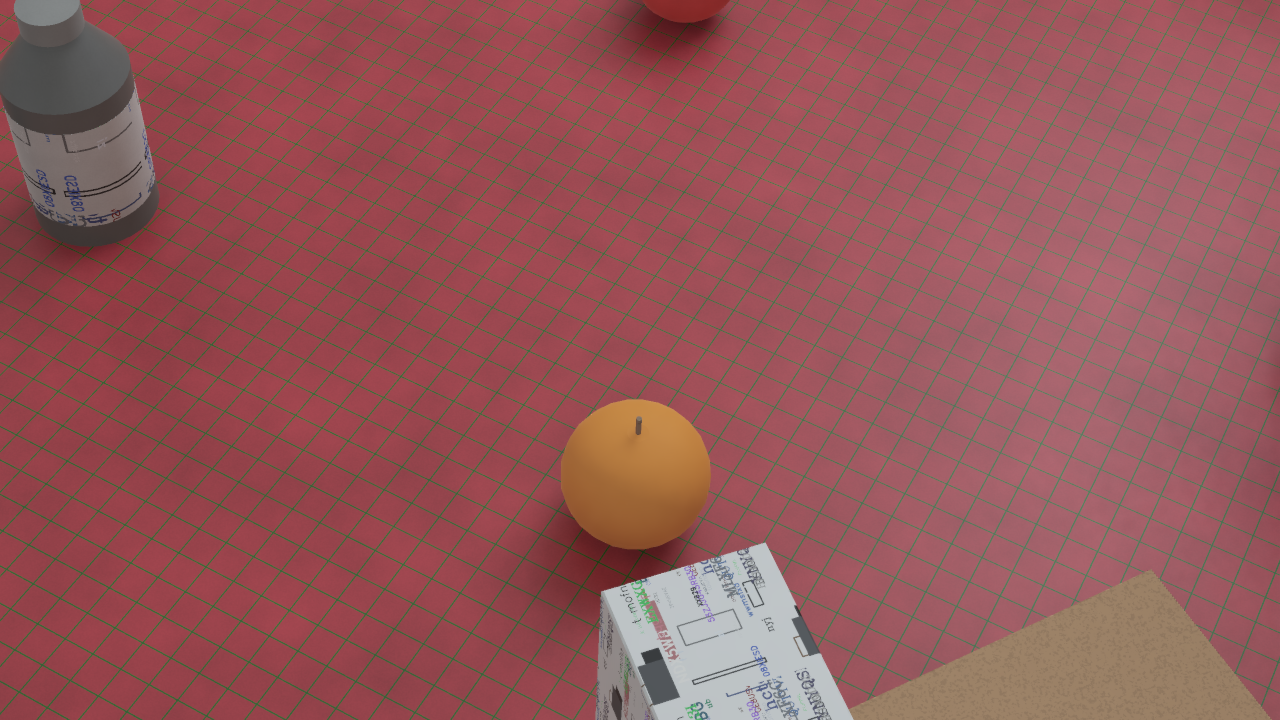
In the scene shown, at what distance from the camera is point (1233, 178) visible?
3.428 ft

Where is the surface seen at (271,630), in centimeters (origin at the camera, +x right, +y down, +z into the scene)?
(-16.1, 11.8, 84.4)

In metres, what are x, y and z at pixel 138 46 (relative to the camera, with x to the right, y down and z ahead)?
(-0.281, -0.175, 1.077)

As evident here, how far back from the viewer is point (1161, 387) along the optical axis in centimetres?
95.0

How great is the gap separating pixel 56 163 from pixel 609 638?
0.42 metres

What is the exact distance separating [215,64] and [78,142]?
160 mm

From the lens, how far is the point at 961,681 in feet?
2.64

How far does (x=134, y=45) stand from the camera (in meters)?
1.08

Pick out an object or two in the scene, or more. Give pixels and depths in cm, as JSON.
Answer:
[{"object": "bottle", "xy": [77, 126], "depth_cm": 91.8}]

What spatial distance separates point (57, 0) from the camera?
0.90 metres

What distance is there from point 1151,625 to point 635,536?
0.738ft

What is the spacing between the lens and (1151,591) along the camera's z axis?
0.83 meters

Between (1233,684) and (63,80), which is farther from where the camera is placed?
(63,80)

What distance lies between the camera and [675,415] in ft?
2.81

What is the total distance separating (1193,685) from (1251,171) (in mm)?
355

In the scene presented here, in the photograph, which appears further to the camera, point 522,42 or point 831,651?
point 522,42

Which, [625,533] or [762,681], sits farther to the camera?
[625,533]

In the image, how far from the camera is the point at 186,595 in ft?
2.80
